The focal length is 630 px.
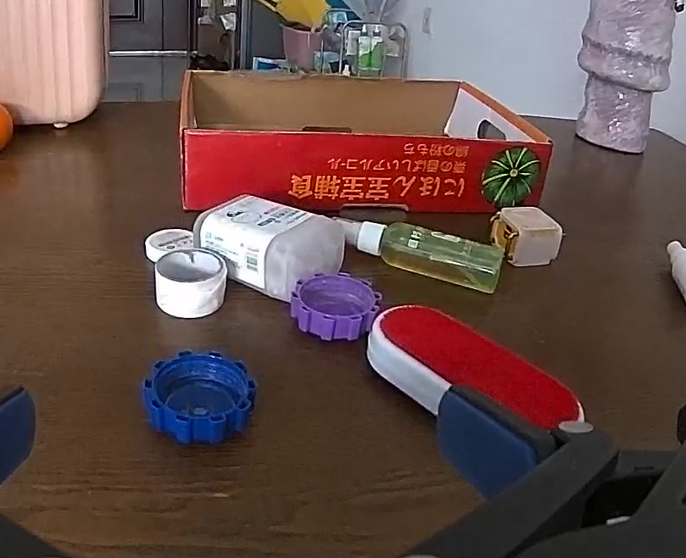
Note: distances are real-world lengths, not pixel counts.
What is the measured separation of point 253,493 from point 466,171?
0.36 metres

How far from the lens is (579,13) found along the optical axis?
3.994 ft

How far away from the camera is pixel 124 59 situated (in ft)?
14.40

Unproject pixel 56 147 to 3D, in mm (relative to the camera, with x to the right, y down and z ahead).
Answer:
(-301, -139, 612)

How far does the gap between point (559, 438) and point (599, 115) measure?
2.679 ft

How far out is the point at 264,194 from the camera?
51.6 centimetres

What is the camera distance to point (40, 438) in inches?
10.88

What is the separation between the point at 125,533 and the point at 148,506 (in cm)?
1.8

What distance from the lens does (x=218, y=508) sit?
0.26 meters

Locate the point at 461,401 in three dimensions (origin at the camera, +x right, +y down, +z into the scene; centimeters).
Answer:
(2.6, 2.6, 13.4)

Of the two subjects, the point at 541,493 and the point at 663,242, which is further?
the point at 663,242

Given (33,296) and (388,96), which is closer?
(33,296)

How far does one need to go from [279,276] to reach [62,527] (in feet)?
0.69

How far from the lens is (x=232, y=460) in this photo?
287 millimetres

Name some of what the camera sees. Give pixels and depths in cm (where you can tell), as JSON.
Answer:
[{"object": "white cap", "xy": [169, 242]}, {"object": "green bottle", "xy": [437, 257], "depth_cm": 44.2}, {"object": "blue cap", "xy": [200, 397], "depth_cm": 31.5}, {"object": "purple cap", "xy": [333, 306], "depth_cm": 39.0}, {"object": "white jar", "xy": [268, 247], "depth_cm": 39.0}, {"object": "empty red cardboard box", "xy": [361, 170], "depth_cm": 52.2}]

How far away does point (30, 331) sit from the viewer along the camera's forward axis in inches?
13.66

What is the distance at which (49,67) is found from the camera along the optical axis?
0.62m

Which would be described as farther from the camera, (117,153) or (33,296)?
(117,153)
